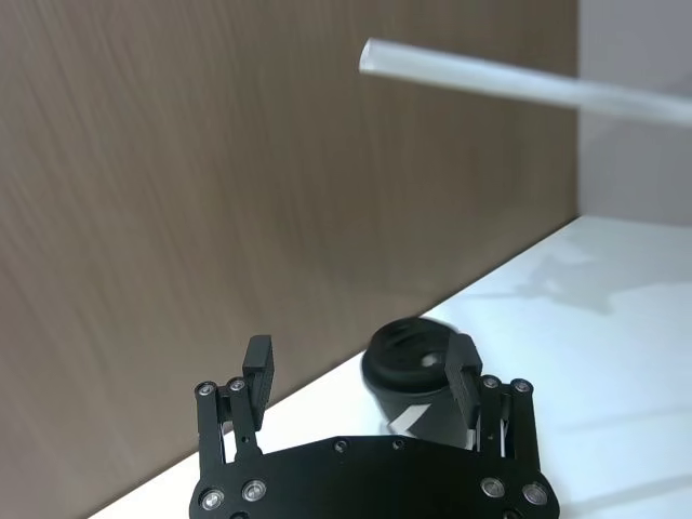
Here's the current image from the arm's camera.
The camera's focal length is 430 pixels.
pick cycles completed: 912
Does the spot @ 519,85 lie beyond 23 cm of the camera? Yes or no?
No

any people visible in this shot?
No, there's nobody in view.

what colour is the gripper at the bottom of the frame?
Black

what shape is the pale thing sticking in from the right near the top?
It's a long, thin, straight rod or tube shape.

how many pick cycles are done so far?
912 pick cycles have been completed.

